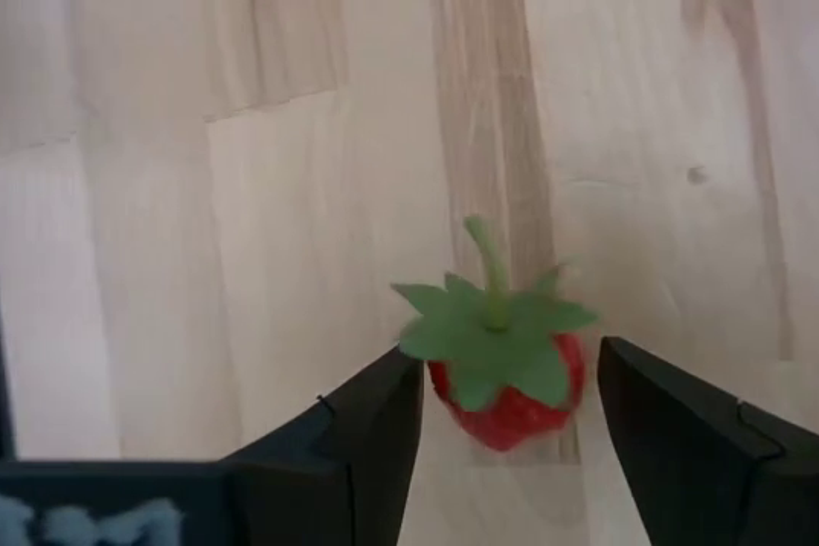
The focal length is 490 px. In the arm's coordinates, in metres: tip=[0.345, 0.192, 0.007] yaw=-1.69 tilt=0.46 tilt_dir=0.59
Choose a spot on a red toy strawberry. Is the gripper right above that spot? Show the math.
Red toy strawberry: at (499, 375)
Going straight down, the gripper lands at: (509, 357)
Gap right in the image ≈ 0.001 m
Gap up in the image ≈ -0.001 m
Image right, in the arm's axes = (cos(yaw), sin(yaw)) = (cos(-1.69), sin(-1.69)) = (-0.119, -0.993)
Image up, in the arm's axes = (-sin(yaw), cos(yaw)) = (0.993, -0.119)
Move = gap right × image right + gap up × image up = 0.001 × (-0.119, -0.993) + (-0.001) × (0.993, -0.119) = (-0.001, -0.001) m
New position = tip + move = (0.345, 0.192) + (-0.001, -0.001) = (0.344, 0.191) m
Length of the move = √((-0.001)² + (-0.001)²) = 0.001 m
Lined up (within 0.02 m)? 0.001 < 0.02, so yes
